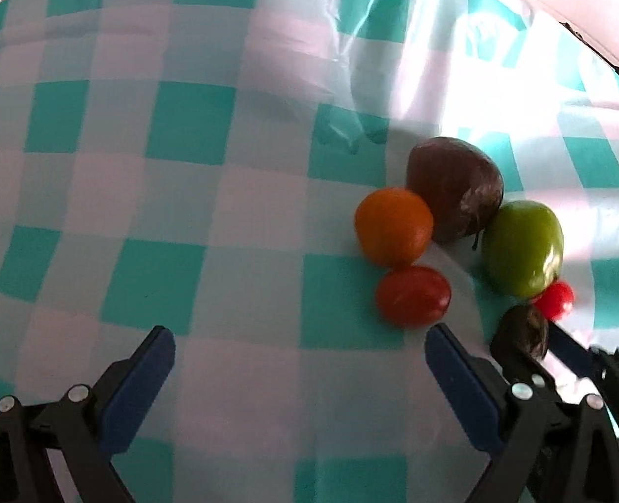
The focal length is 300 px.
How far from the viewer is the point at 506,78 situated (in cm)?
17.0

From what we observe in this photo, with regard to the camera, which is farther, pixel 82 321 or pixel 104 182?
pixel 104 182

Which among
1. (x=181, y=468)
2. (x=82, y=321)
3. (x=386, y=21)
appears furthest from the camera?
(x=386, y=21)

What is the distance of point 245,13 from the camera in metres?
0.146

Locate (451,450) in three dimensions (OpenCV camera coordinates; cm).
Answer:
(7.5, 10.5, 12.3)

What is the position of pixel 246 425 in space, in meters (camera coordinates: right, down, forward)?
(-0.029, 0.081, 0.123)

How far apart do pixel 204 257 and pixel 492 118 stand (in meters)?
0.227

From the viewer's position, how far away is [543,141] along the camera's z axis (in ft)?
0.608

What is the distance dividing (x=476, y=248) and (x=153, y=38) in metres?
0.258

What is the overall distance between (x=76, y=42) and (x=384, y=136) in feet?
0.771

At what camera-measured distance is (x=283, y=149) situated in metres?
0.194

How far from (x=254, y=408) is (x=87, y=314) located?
0.105 meters

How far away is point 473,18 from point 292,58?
0.445 feet

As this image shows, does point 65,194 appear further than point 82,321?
Yes

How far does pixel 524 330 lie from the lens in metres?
0.142

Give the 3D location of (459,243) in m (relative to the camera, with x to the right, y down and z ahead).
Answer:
(0.101, -0.005, 0.189)

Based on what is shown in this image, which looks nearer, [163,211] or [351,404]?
[351,404]

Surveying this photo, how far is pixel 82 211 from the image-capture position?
161 millimetres

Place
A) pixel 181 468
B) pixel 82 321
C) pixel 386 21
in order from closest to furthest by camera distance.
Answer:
pixel 181 468, pixel 82 321, pixel 386 21

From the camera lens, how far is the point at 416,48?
165 mm

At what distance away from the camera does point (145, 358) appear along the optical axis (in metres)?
0.081

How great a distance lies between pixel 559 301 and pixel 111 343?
0.883 ft

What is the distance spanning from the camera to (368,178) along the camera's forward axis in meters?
0.205
